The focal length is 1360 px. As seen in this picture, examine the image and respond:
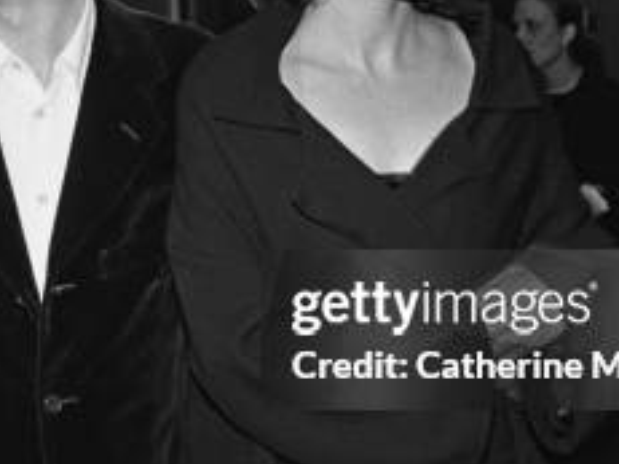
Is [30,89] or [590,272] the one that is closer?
[590,272]

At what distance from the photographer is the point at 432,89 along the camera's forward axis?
53.9 inches

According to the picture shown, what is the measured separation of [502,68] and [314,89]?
19 centimetres

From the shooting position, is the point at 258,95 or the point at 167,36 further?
the point at 167,36

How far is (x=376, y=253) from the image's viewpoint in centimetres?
126

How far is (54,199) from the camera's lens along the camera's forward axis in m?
1.50

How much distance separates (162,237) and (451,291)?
37 centimetres

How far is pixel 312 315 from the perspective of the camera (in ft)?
4.07

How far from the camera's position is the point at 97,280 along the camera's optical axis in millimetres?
1445

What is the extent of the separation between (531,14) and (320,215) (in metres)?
2.87

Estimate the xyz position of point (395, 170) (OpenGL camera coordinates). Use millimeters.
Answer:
(80, 59, -1316)

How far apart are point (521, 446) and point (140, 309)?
0.43 m

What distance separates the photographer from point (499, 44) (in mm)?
1401

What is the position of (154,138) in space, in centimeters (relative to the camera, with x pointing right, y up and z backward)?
(-17, 10, -148)

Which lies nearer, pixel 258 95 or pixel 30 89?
pixel 258 95

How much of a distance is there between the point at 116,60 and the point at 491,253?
1.63ft

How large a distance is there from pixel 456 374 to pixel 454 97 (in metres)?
0.29

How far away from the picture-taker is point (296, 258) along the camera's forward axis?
127 cm

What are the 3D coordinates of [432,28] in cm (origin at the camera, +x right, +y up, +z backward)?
(13, 21, -143)

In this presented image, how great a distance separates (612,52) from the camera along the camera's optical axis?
11862mm

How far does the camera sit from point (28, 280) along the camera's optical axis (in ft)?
4.72
